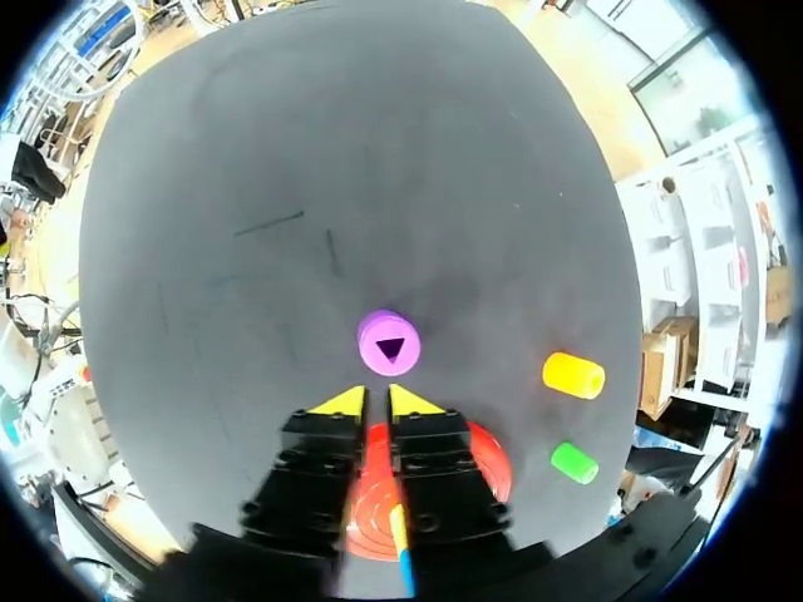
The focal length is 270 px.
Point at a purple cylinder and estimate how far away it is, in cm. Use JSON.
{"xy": [389, 341], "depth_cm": 13.3}
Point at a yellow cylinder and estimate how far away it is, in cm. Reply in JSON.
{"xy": [570, 375], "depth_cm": 16.2}
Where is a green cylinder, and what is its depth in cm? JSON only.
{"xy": [570, 460], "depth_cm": 17.1}
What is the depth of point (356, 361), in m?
0.180
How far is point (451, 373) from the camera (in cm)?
18.5
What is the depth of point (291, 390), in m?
0.176
